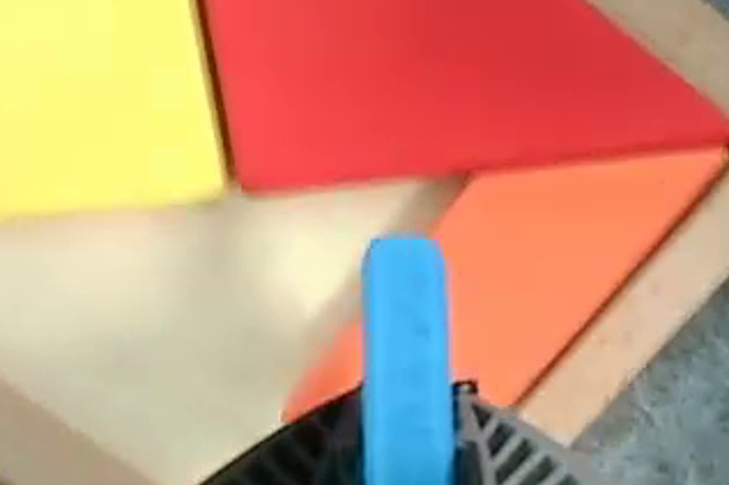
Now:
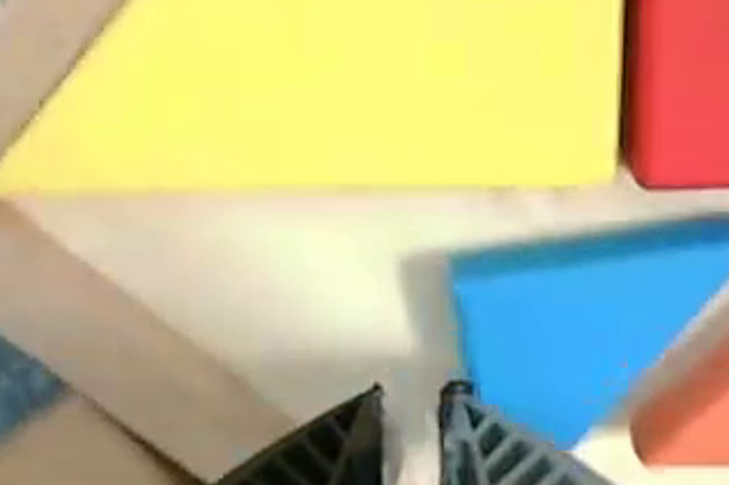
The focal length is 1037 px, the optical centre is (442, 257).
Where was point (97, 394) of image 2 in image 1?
out of view
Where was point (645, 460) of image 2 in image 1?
hidden
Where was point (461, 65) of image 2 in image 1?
[100, 109]
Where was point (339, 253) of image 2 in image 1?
[59, 270]
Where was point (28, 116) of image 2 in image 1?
out of view
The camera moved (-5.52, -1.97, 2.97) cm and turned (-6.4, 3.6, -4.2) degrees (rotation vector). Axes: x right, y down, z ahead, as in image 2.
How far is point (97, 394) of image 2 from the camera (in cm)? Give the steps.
Match in image 1: out of view, so can't triangulate
Depth by eye ≈ 12.7 cm
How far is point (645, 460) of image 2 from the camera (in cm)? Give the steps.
Match in image 1: hidden, so can't triangulate
Depth by eye ≈ 12.5 cm
